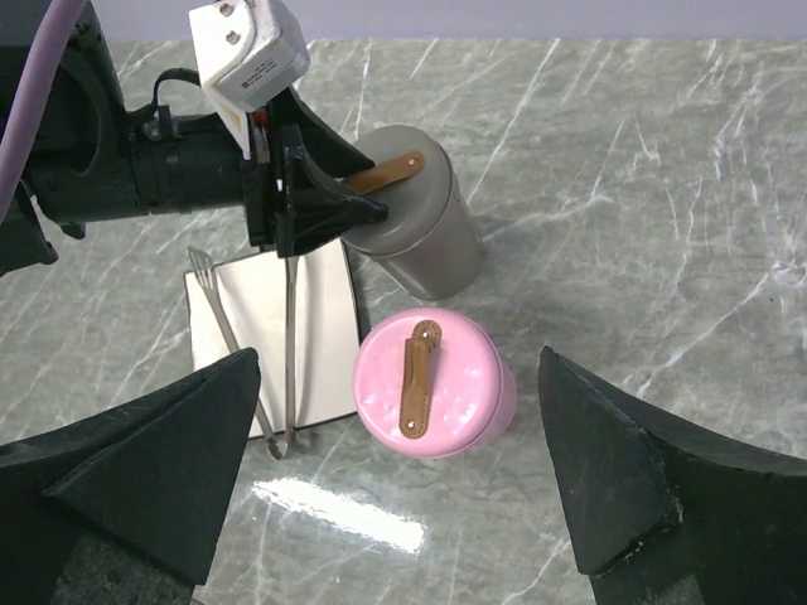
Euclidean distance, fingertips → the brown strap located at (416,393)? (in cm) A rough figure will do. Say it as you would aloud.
Twenty centimetres.
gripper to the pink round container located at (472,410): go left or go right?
Right.
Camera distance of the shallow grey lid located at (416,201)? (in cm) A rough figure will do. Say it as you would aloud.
Thirty-eight centimetres.
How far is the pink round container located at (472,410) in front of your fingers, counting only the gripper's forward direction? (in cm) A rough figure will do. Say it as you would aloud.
Eight centimetres.
